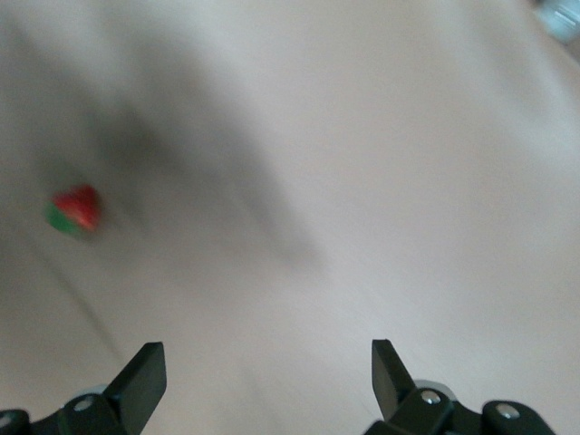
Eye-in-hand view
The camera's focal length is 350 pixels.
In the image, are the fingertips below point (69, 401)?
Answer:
No.
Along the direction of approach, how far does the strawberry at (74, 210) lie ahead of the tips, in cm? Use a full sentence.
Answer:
Along the gripper's pointing direction, the strawberry at (74, 210) lies ahead of the fingertips by 10.7 centimetres.
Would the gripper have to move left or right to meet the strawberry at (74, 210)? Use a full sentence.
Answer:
To reach the strawberry at (74, 210), the hand has to go left.
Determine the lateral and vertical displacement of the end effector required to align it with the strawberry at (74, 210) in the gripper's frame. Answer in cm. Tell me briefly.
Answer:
Go 15.2 centimetres to the left and 5.4 centimetres up.
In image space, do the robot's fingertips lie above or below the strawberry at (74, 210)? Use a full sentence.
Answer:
The robot's fingertips appear below the strawberry at (74, 210) in the 2D image.
